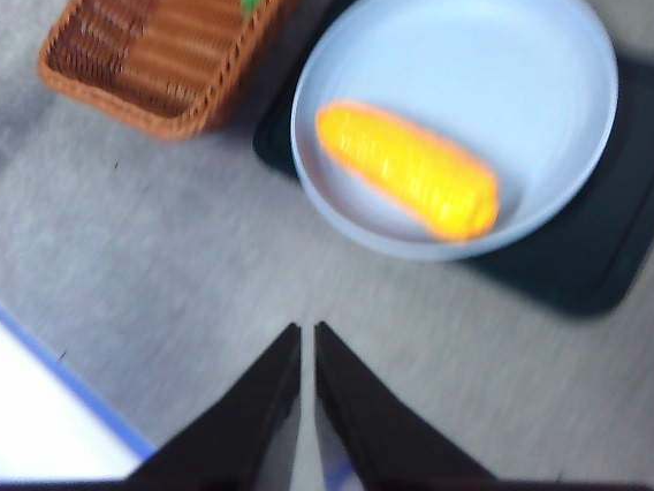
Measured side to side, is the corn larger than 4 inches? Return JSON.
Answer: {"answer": false}
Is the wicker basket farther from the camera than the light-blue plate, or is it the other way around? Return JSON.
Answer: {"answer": "wicker basket"}
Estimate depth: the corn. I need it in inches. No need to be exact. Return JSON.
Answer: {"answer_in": 12}
